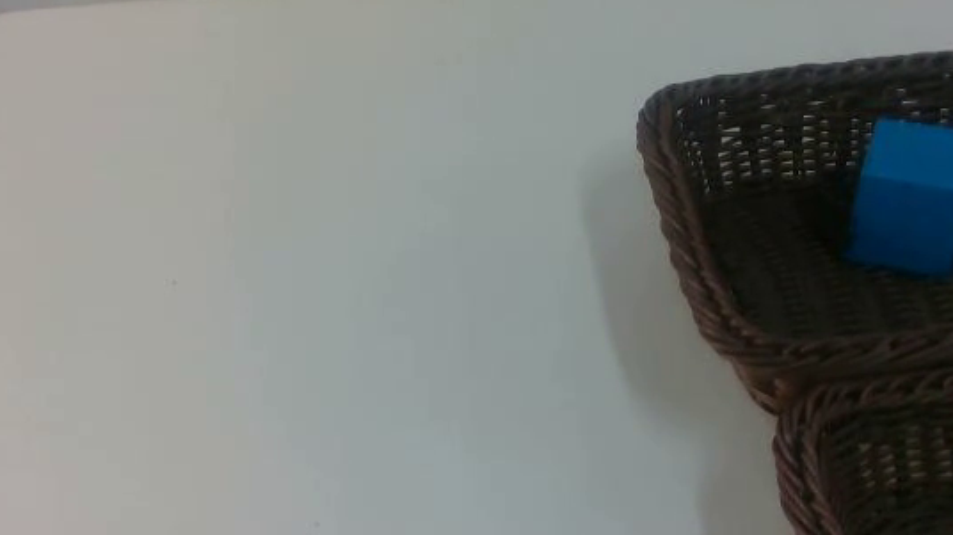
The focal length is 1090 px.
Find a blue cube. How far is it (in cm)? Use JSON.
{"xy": [912, 196], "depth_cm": 49.3}
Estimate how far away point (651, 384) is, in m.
0.507
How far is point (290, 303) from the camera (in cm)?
54.8
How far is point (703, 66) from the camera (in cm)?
67.1
